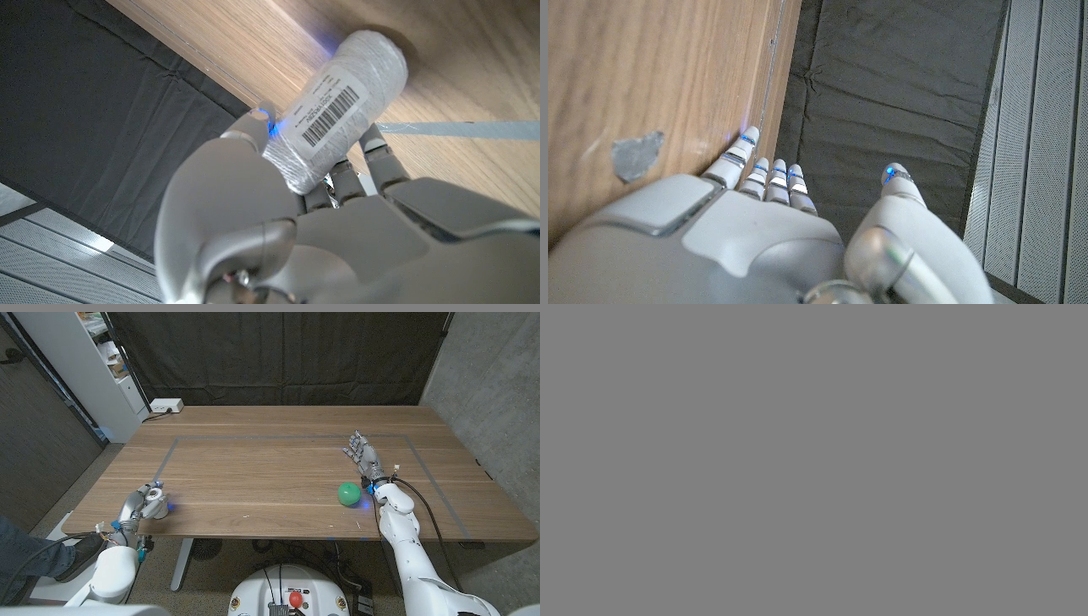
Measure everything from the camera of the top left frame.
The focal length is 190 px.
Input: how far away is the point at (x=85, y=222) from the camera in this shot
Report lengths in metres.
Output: Roughly 0.863 m
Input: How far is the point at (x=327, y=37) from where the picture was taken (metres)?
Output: Roughly 0.144 m
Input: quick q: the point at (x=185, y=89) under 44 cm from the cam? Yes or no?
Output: No
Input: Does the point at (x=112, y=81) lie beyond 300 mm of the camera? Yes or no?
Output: Yes
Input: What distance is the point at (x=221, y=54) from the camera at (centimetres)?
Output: Roughly 35.3 cm
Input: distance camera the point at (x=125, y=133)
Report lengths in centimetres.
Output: Roughly 81.1 cm
